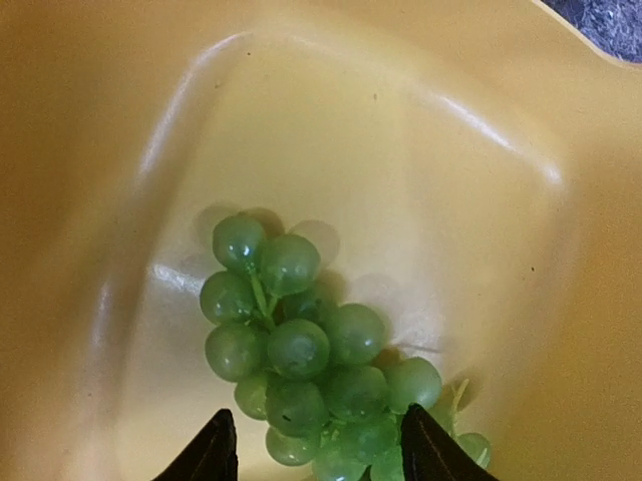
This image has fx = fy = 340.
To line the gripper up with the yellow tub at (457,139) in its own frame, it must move 7.4 cm up.
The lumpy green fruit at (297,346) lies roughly 2.7 cm from the fingertips.
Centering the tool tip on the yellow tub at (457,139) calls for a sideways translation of 5.1 cm right.
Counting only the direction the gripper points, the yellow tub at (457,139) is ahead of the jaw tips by 6.0 cm.
